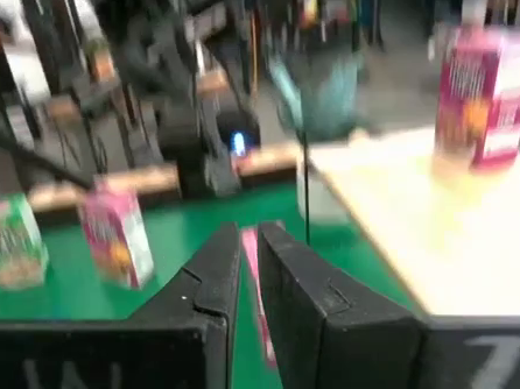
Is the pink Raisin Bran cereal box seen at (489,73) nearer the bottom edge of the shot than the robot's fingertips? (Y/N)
N

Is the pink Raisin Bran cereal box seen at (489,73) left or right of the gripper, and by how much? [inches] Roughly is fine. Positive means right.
+9

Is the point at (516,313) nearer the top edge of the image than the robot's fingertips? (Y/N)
N

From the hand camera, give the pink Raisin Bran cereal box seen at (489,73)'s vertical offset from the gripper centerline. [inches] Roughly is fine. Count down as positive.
-1

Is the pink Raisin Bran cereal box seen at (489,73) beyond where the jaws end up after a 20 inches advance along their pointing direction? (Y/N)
N

